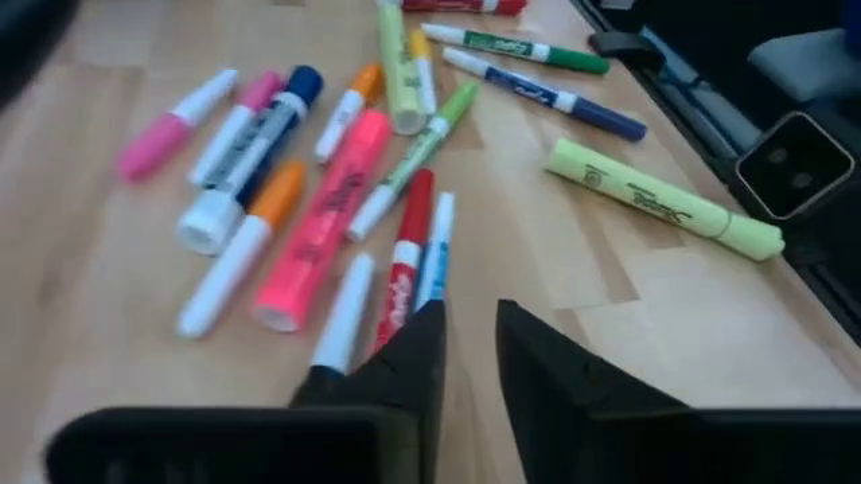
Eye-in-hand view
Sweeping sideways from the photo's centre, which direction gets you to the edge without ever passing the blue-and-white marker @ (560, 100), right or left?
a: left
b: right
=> a
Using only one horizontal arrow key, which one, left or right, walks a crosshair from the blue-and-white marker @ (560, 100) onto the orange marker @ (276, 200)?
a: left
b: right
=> a
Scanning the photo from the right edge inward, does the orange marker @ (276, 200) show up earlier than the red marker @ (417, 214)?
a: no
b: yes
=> a
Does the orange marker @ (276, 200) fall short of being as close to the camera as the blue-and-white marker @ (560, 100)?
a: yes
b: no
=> b
